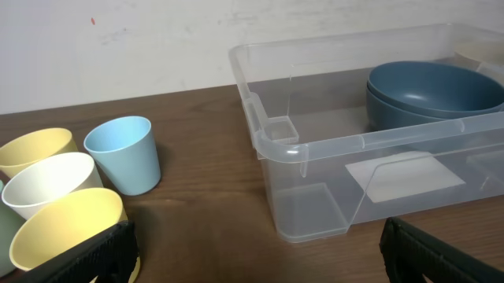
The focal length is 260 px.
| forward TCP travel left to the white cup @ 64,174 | 16.7 centimetres |
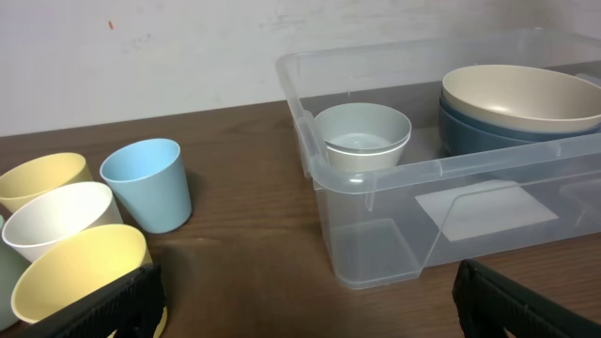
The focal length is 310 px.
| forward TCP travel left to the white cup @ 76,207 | 16.7 centimetres |
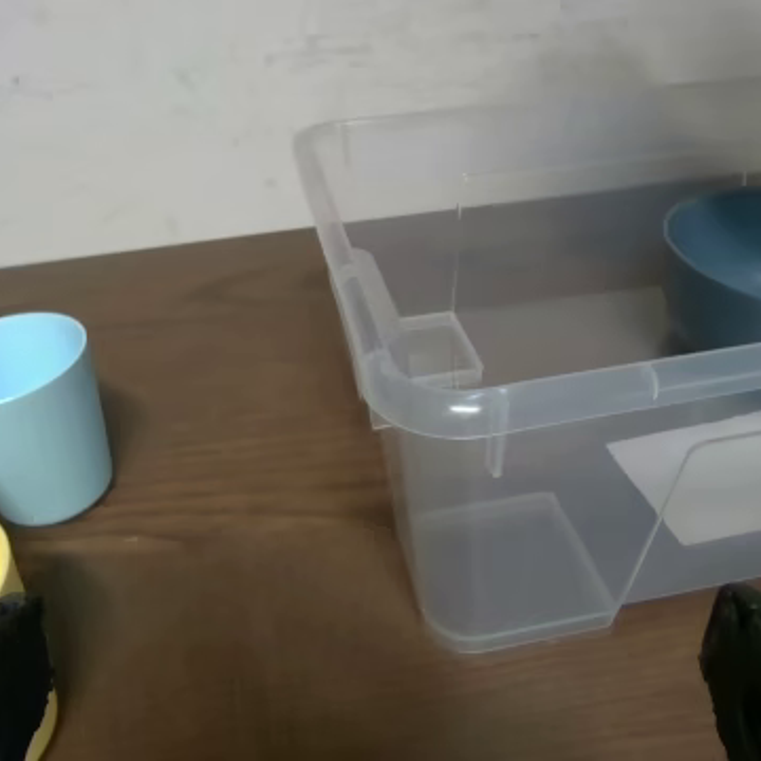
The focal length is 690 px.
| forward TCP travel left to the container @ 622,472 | 10.6 centimetres |
